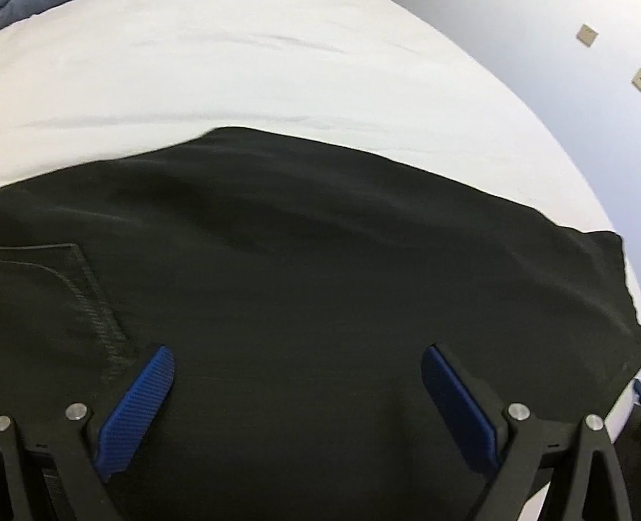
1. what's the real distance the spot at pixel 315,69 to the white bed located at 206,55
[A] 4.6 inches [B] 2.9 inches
[A]
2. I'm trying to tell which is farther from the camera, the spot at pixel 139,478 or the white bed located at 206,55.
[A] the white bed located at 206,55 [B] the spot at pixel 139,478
[A]
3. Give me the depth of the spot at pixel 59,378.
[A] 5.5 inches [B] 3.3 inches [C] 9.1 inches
[B]
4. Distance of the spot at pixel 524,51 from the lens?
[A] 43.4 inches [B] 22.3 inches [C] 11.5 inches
[A]
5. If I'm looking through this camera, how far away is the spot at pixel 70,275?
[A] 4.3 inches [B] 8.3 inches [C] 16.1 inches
[A]
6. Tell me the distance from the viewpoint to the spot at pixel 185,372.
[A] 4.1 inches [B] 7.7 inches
[A]
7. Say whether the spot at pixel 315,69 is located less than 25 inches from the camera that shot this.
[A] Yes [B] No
[A]
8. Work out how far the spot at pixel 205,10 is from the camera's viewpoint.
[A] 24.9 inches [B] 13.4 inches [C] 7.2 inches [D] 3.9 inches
[B]
